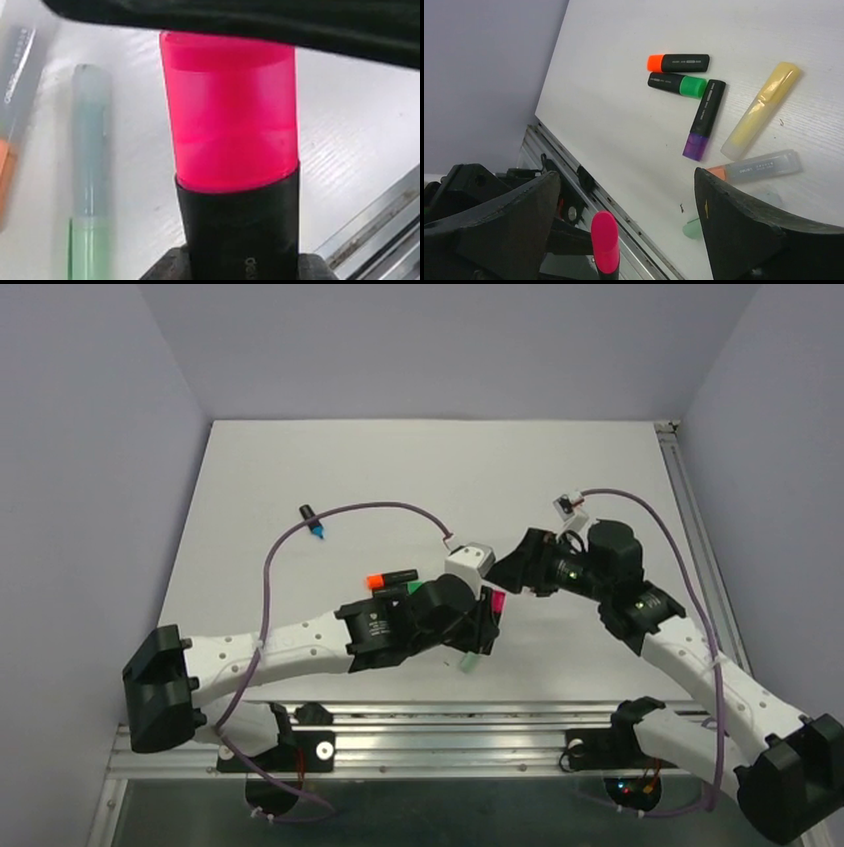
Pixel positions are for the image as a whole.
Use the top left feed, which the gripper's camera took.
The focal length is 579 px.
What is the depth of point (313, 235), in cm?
34.1
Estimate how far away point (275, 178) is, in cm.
12.3
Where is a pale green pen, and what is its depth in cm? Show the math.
Position in the image: (89, 198)
Edge pixels: (73, 188), (111, 188)
Apparent span = 111 - 73 = 38 px
Real span: about 1.8 cm
Distance from the camera = focal length * real span / apparent span = 579 * 1.8 / 38 = 27.4 cm
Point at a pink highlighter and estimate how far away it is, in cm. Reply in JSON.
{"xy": [245, 279], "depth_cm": 13.6}
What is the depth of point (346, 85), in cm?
35.2
